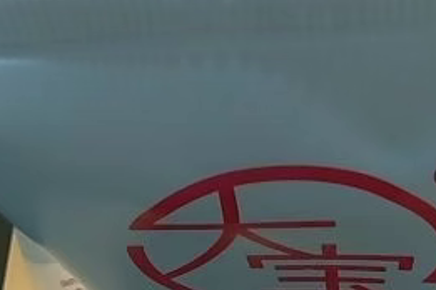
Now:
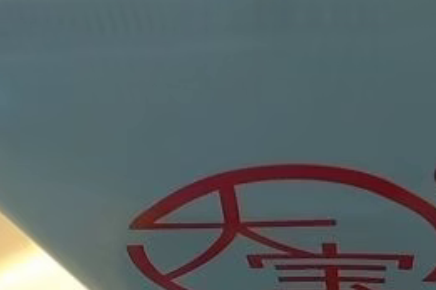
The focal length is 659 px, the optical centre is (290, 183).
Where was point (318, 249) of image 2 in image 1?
on the gripper
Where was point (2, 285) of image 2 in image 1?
hidden
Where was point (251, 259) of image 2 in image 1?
on the gripper
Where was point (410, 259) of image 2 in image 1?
on the gripper
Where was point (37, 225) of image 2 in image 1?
on the gripper
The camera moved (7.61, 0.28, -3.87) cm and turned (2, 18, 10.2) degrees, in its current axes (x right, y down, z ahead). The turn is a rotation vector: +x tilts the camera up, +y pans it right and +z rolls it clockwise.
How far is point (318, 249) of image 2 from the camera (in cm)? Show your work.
In image 1: it moves with the camera, so can't triangulate
Depth ≈ 7.5 cm
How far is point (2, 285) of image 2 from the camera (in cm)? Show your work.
In image 1: hidden, so can't triangulate
Depth ≈ 49.1 cm
